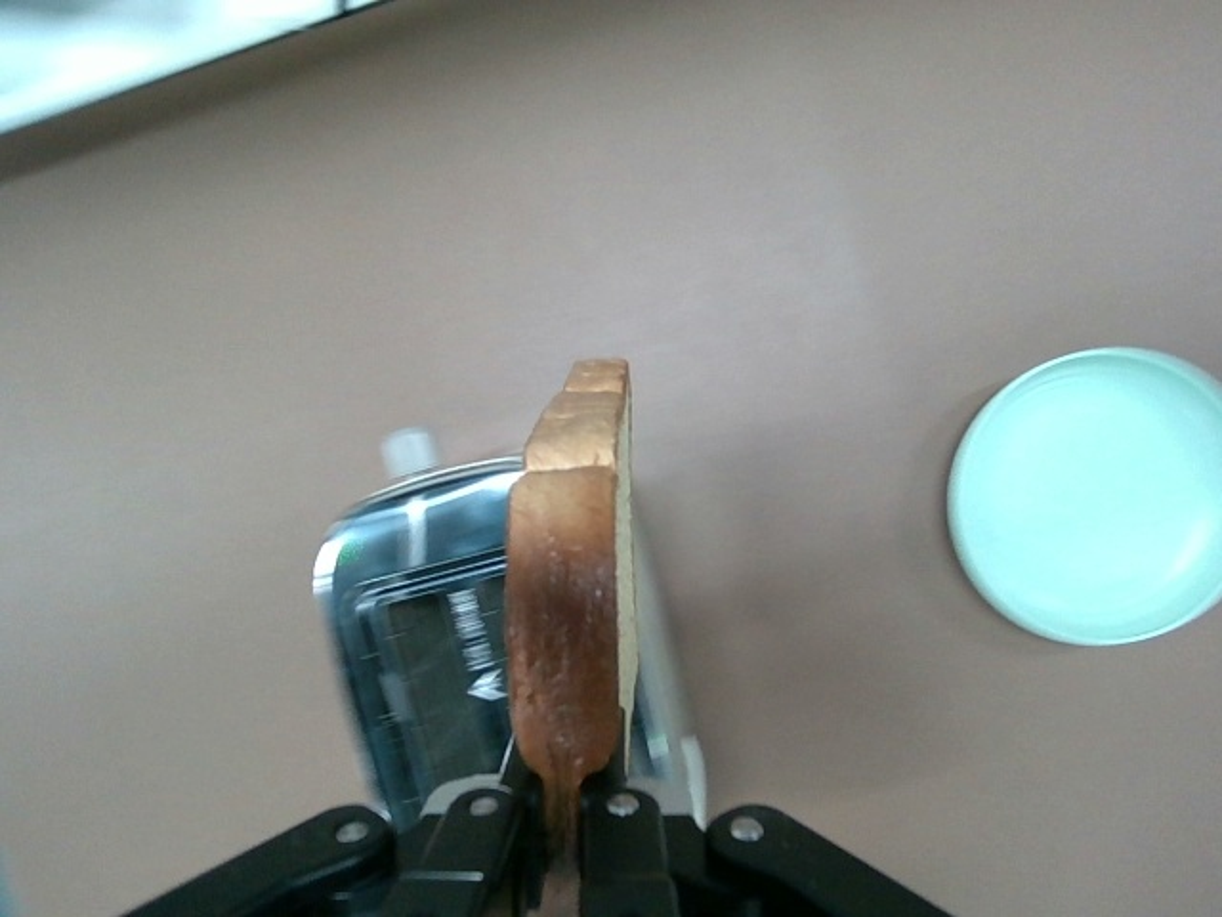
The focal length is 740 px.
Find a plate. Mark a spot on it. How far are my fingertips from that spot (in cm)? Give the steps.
Where the fingertips would meet: pixel (570, 746), depth ≈ 16.4 cm
Plate: pixel (1083, 495), depth ≈ 50.9 cm
Ahead = object depth - fingertip depth = 50.9 - 16.4 = 34.5 cm
Right of the fingertips ≈ 33.4 cm
Down from the fingertips ≈ -4.2 cm
Straight-line distance = sqrt(ahead^2 + right^2 + down^2) = sqrt(34.5^2 + 33.4^2 + (-4.2)^2) = 48.2 cm
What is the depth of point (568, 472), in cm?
13.0
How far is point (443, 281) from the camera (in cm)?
54.8
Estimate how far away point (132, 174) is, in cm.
56.5
